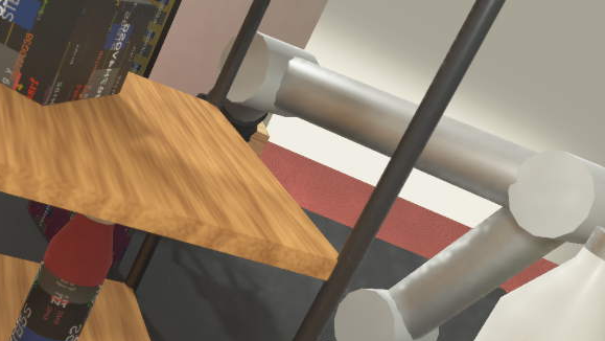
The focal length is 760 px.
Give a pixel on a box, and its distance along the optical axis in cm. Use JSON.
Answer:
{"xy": [55, 30], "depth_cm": 47.7}

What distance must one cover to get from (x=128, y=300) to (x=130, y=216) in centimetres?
36.7

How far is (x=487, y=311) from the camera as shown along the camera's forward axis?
53.46 inches

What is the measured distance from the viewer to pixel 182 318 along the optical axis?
805 millimetres

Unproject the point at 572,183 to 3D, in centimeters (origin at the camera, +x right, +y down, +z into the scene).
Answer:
(22.9, 1.1, 65.6)

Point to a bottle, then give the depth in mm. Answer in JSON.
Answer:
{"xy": [60, 300], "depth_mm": 550}

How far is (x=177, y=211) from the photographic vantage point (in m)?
0.425

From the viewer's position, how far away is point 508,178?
2.269 ft

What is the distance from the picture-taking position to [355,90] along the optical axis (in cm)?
76.3

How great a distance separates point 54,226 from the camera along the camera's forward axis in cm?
82.1

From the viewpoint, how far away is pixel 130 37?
56.9 cm

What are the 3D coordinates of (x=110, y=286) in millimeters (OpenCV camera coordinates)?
(-195, 117, 764)

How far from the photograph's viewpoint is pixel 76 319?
22.15 inches
